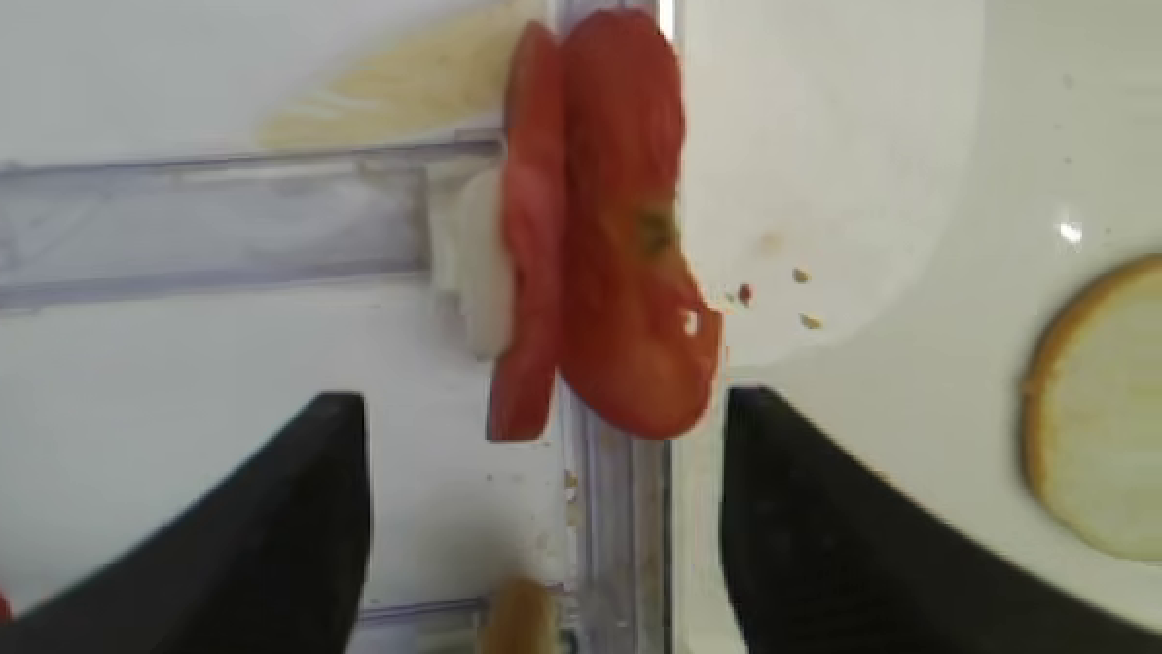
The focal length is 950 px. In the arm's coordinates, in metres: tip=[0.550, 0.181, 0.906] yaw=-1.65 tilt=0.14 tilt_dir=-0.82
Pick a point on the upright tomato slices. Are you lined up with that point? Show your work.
Upright tomato slices: pixel (602, 283)
Spot straight below the gripper: (507, 280)
Error right in the picture: about 0.020 m
Error up in the picture: about -0.002 m
Picture right, in the arm's axes = (cos(yaw), sin(yaw)) = (cos(-1.65), sin(-1.65)) = (-0.079, -0.997)
Picture up, in the arm's axes = (-sin(yaw), cos(yaw)) = (0.997, -0.079)
Move = error right * picture right + error up * picture up = 0.020 * (-0.079, -0.997) + (-0.002) * (0.997, -0.079) = (-0.004, -0.020) m
Target = tip + move = (0.550, 0.181) + (-0.004, -0.020) = (0.546, 0.161) m
Length of the move = sqrt((-0.004)^2 + (-0.020)^2) = 0.02040 m
Lined up (within 0.02 m)? 0.02040 >= 0.02, so no
